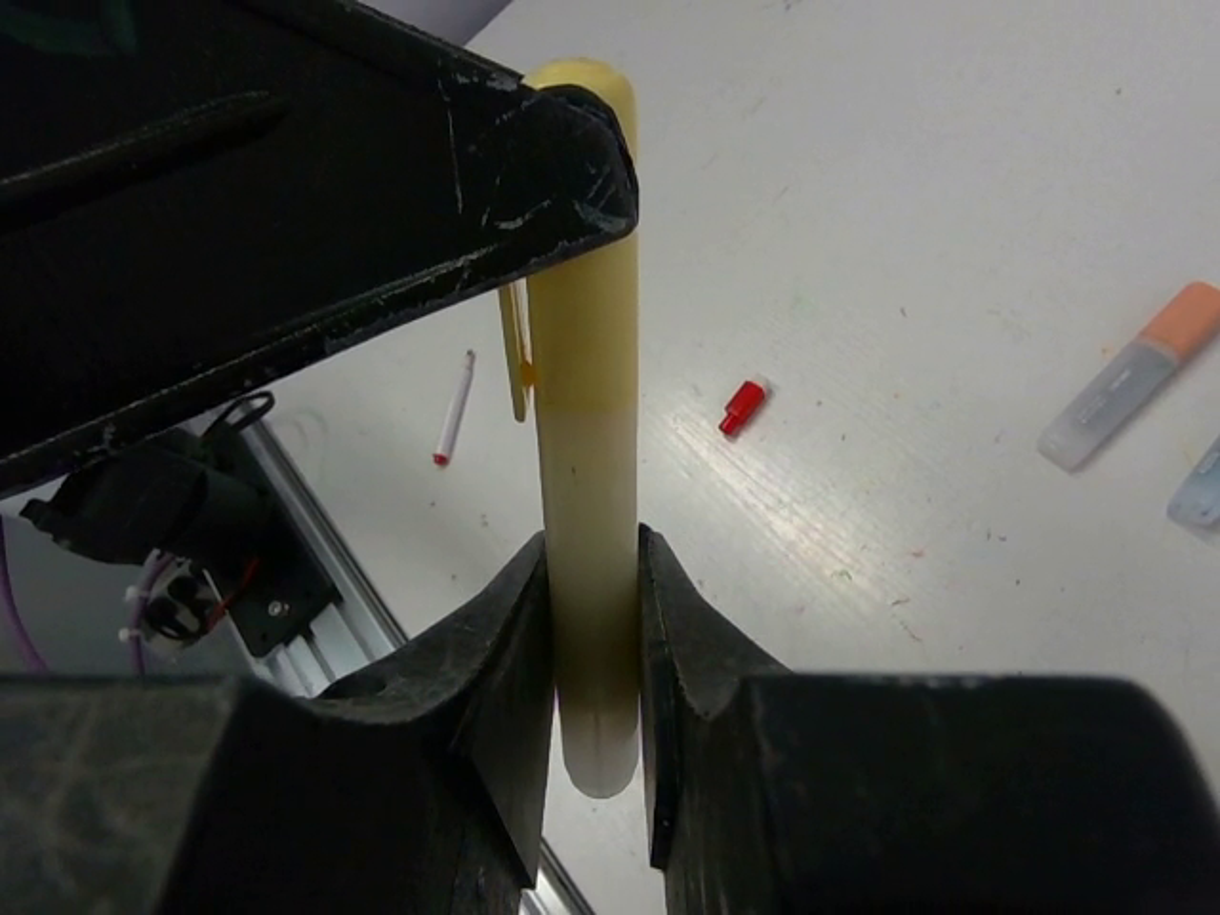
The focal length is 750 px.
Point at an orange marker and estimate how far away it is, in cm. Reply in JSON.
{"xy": [1184, 328], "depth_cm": 37.6}
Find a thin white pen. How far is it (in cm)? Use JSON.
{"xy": [450, 427], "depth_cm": 52.7}
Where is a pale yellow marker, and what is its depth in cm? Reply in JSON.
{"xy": [582, 366], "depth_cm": 10.3}
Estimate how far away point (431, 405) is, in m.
0.54
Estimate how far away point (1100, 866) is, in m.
0.03
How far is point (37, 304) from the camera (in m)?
0.07
